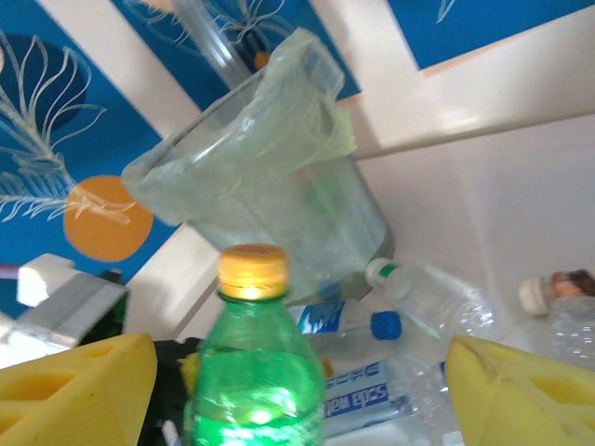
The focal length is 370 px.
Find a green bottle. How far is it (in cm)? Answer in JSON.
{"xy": [258, 397], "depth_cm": 13.7}
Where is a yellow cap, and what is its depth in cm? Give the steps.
Pixel: (253, 269)
Opposite edges: (218, 272), (288, 272)
Span in the image = 288 - 218 = 70 px
True span ≈ 2.9 cm
Distance from the camera = focal length * true span / span in the image = 370 * 2.9 / 70 = 15.3 cm
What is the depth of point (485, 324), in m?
0.335
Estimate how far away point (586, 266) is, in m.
0.343
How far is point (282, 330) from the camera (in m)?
0.148
